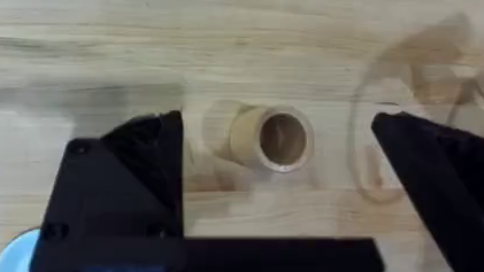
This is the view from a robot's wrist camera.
Operator: Estimate the brown cylindrical cup's real width, not how big it looks in the image.
Robot: 52mm
Operator: How long is the brown cylindrical cup in reality?
Robot: 78mm
Operator: What is the distance between the camera and the brown cylindrical cup?
Robot: 399mm
